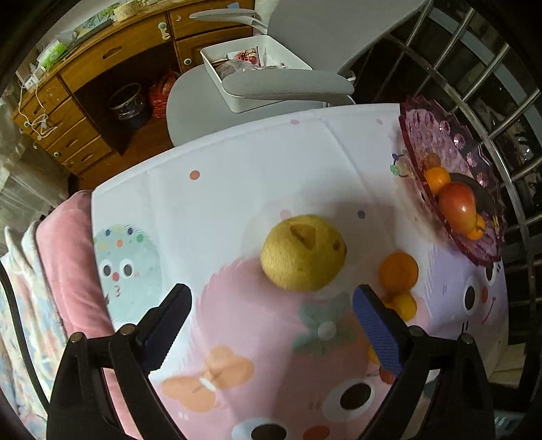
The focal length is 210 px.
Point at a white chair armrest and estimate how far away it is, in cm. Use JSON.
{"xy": [288, 84], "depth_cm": 25.5}
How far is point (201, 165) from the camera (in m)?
0.233
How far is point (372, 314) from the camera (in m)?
0.084
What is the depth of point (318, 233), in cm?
16.5
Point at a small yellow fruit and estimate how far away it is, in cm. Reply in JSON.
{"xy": [404, 304], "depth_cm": 18.0}
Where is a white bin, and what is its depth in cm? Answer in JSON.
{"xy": [257, 50], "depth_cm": 51.7}
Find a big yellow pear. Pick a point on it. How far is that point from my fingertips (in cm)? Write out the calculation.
Where the fingertips would meet: at (269, 283), depth ≈ 13.1 cm
Big yellow pear: at (303, 252), depth ≈ 15.5 cm
Forward = object depth - fingertip depth = 15.5 - 13.1 = 2.4 cm
Right of the fingertips ≈ 2.5 cm
Down from the fingertips ≈ -1.7 cm
Straight-line distance = √(forward² + right² + down²) = √(2.4² + 2.5² + (-1.7)²) = 3.9 cm
